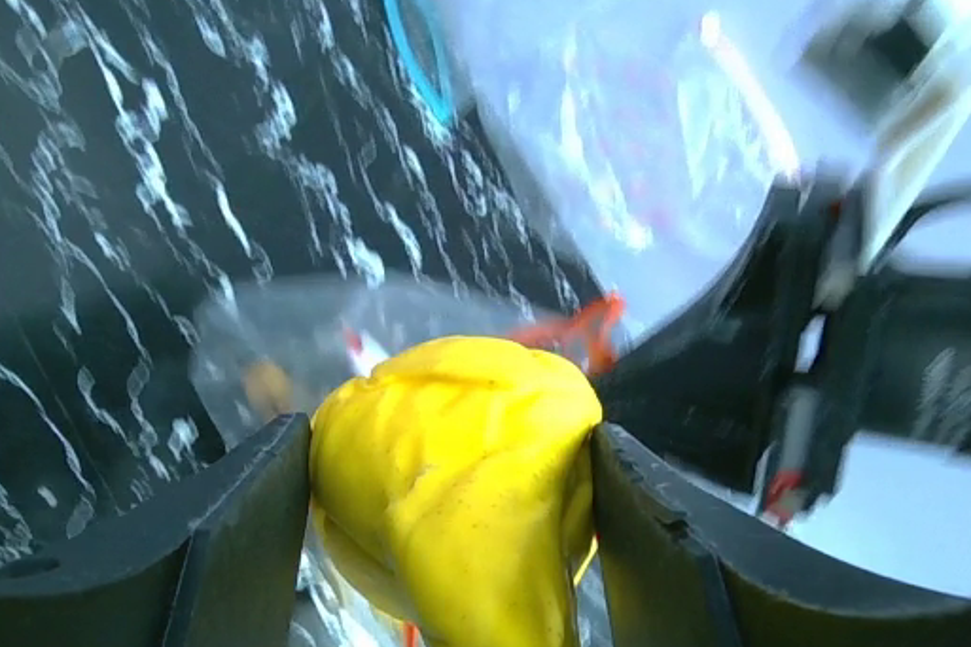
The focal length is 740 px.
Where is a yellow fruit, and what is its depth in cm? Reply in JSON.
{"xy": [449, 466], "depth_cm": 12.6}
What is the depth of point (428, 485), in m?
0.12
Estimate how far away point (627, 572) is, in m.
0.11
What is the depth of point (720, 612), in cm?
7.3
